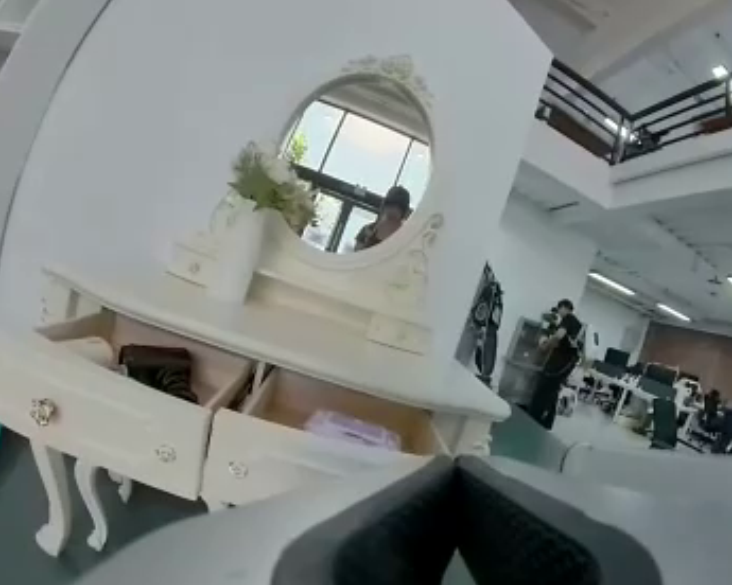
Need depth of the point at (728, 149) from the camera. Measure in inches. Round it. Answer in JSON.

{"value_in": 48}

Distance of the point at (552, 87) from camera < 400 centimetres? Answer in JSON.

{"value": true}

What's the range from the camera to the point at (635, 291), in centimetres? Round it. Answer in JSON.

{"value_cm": 414}

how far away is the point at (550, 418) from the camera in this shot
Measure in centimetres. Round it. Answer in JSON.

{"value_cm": 336}

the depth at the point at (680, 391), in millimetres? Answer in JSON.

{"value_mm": 3262}

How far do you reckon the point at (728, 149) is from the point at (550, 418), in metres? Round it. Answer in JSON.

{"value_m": 3.44}

